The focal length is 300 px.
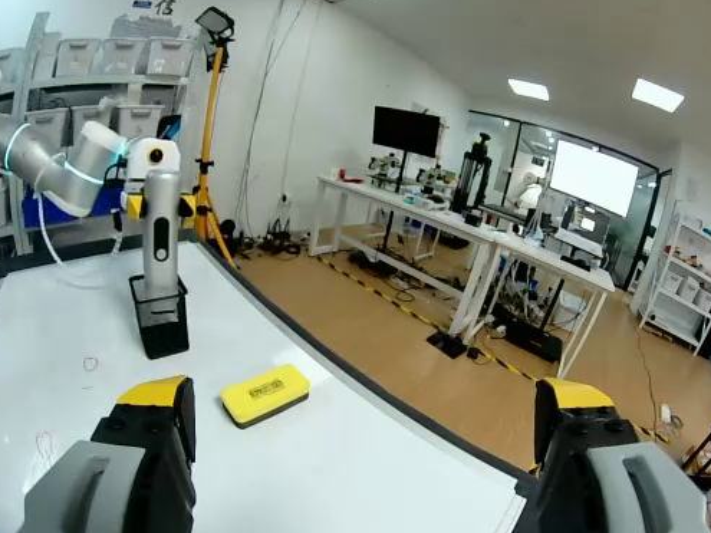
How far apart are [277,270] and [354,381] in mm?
2152

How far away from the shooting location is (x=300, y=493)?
23.9 centimetres

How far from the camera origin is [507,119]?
477.3cm

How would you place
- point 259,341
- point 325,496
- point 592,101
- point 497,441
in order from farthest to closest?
point 592,101 → point 497,441 → point 259,341 → point 325,496

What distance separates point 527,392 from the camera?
58.31 inches

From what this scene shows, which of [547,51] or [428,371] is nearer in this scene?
[428,371]

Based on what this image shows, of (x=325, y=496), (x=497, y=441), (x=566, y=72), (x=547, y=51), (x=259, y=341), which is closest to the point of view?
(x=325, y=496)

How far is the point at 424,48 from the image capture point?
10.576 ft

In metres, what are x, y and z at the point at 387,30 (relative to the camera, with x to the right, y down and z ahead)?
(0.367, -2.890, 2.889)

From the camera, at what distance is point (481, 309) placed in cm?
229.9

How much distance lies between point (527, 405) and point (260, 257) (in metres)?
2.357

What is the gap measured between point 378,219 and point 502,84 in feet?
9.811

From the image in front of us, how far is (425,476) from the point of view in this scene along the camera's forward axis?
27.7 cm

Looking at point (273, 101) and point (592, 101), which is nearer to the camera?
point (273, 101)

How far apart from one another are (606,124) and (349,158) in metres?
4.383

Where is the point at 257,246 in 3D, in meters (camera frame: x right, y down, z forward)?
(-0.932, -0.186, 2.785)

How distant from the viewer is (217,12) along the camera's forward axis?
1084 mm

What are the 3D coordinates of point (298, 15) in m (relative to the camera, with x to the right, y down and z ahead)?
(-0.579, -2.391, 2.123)

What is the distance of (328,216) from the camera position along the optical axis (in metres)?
3.566

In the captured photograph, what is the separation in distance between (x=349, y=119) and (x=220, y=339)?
3.322 m

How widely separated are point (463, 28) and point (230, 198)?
300.9cm

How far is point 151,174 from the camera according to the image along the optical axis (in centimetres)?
28.9

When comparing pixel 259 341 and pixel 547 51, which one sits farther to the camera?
pixel 547 51
